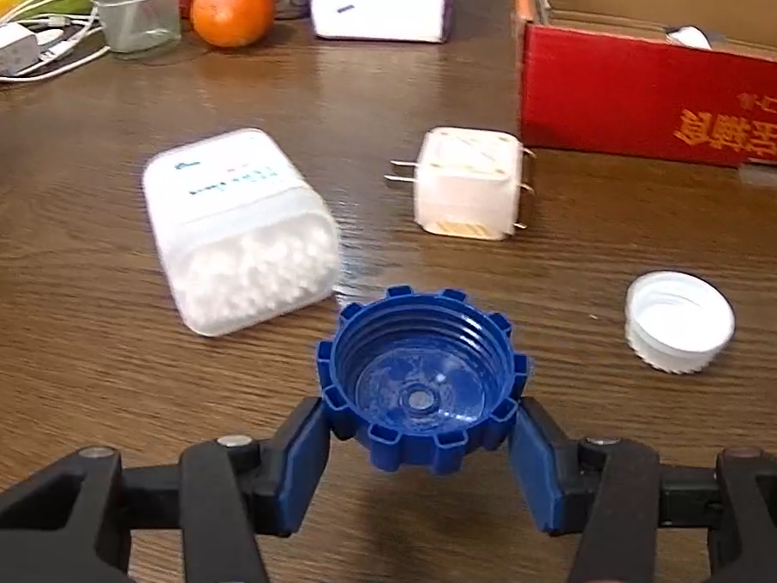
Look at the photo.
In the frame, is the blue notched cap at <422, 377> to the right or to the left of the white cap at <679, 320>? Answer: left
Does the blue notched cap at <422, 377> measure under 3 cm across? Reply YES or NO. Answer: NO
Using the blue notched cap at <422, 377> as the baseline, is the cream plug adapter farther from the camera or closer to it? Answer: farther
relative to the cream plug adapter, is the white cap at <679, 320> left or right in the picture? Answer: right
Is the width of the white cotton-swab box at <241, 228> over 3 cm? Reply YES or NO. Answer: YES
